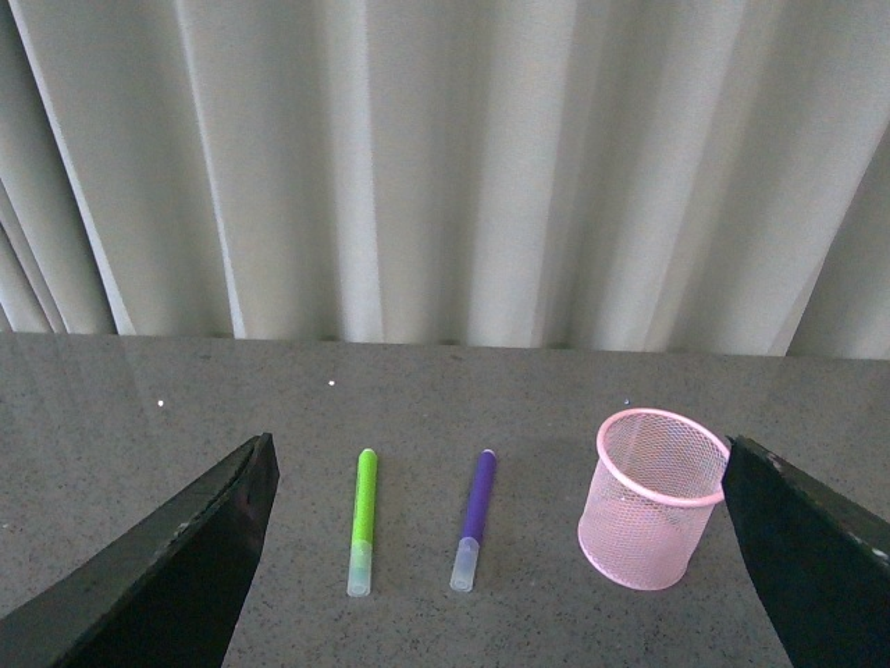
L/R offset to the green marker located at 360,522 (inches; positive means right): -3
the purple pen located at 473,519 fingertip range (inches): 14
the green marker located at 360,522 depth from viewpoint (inches): 17
EE vertical move in image to aim at the green marker located at 360,522: down
